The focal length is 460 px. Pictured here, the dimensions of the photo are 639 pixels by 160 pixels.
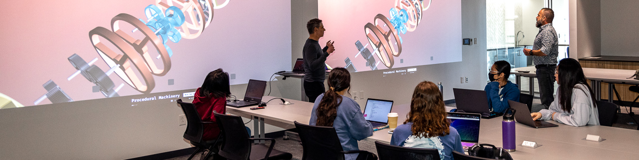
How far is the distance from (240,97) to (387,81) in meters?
2.48

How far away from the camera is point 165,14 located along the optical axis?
4.49 m

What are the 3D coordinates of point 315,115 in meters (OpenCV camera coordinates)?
(-0.02, 0.22, 2.91)

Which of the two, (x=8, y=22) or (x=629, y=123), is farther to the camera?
(x=629, y=123)

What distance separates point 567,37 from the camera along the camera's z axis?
29.8ft

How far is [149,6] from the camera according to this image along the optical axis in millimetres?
4398

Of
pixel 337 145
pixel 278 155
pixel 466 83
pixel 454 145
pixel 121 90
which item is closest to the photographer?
pixel 454 145

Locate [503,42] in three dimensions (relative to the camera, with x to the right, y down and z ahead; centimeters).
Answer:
(349, -70, 879)

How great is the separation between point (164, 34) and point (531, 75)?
488cm

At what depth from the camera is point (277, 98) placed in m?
4.86

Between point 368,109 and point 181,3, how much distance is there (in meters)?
2.29

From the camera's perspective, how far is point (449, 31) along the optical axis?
298 inches

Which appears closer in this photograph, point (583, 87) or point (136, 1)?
point (583, 87)

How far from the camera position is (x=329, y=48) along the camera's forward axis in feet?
15.1

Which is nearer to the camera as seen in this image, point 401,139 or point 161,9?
point 401,139

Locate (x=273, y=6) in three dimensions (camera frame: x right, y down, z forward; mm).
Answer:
(-520, -838, 5281)

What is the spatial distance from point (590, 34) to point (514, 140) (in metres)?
6.85

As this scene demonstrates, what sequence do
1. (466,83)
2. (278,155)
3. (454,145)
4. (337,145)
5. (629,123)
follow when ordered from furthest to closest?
(466,83)
(629,123)
(278,155)
(337,145)
(454,145)

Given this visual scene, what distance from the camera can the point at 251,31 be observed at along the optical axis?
16.8 feet

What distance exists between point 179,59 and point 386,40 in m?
3.09

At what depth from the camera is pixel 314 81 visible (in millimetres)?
4676

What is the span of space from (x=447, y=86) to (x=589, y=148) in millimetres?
5324

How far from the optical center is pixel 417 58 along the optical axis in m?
7.11
